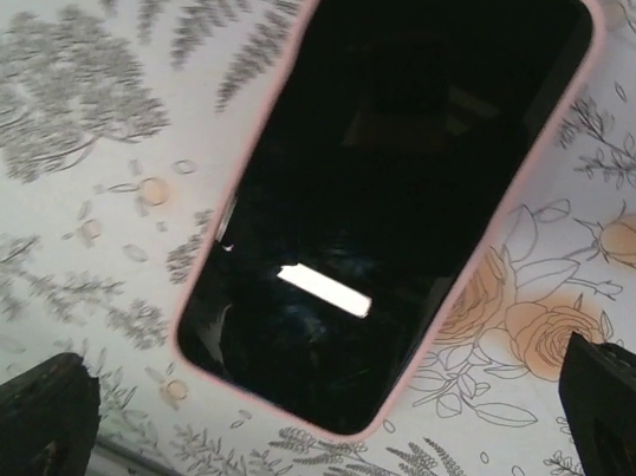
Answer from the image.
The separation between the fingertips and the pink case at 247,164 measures 3 in.
